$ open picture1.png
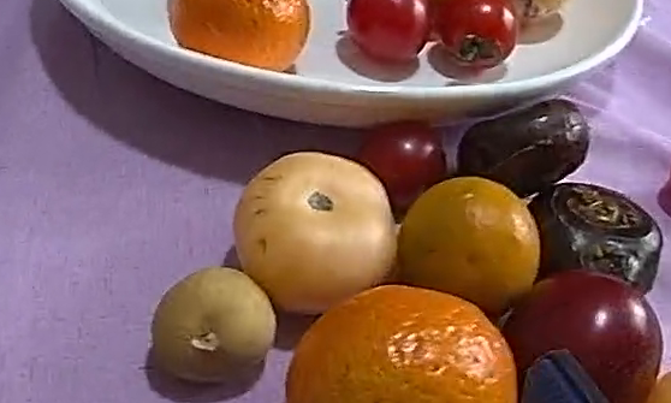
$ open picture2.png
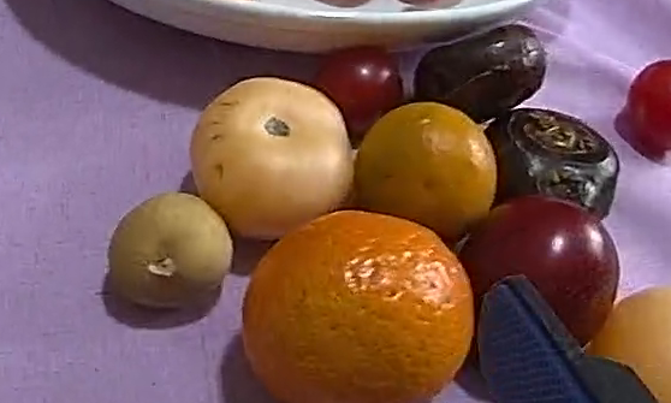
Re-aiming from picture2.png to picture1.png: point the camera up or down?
Up.
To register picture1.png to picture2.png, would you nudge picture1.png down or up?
Up.
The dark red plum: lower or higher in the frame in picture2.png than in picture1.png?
Higher.
